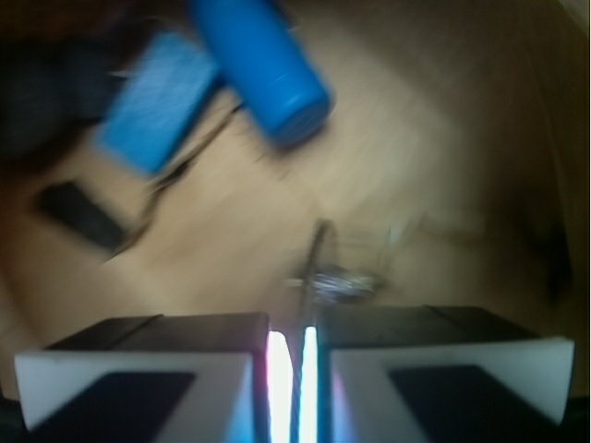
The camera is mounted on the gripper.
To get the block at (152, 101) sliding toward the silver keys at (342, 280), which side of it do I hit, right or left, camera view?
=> Left
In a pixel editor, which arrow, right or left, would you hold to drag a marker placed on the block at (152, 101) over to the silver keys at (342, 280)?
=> Right
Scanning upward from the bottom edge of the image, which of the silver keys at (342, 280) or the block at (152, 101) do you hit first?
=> The silver keys
